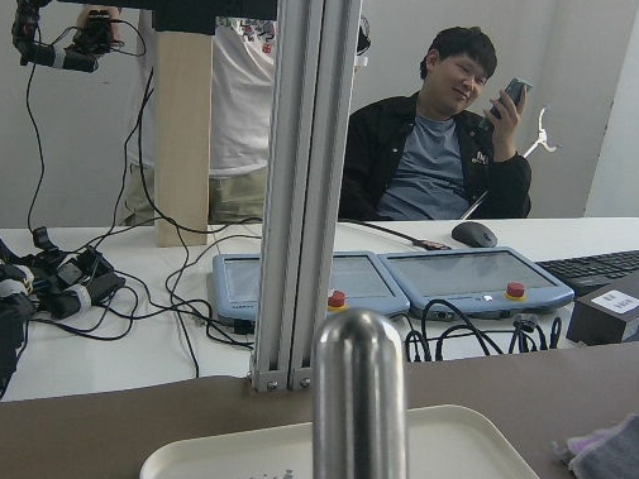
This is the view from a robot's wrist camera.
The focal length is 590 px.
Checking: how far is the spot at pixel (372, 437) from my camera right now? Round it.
5in.
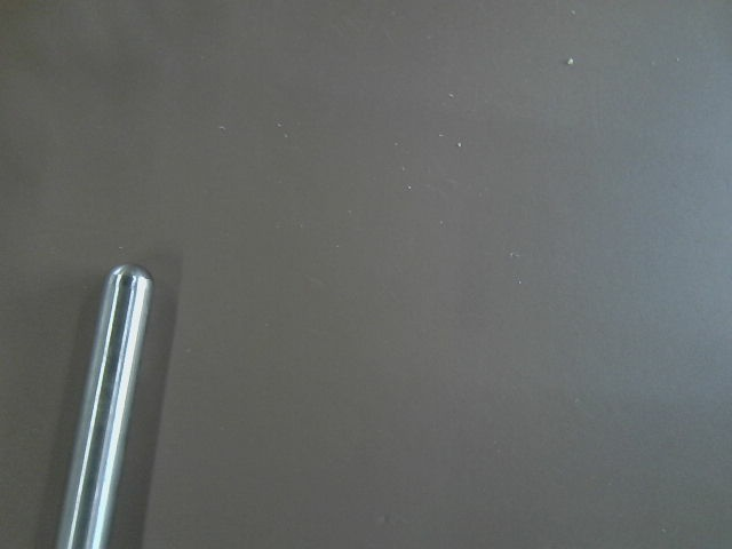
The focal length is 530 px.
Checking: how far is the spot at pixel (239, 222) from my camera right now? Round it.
12in.
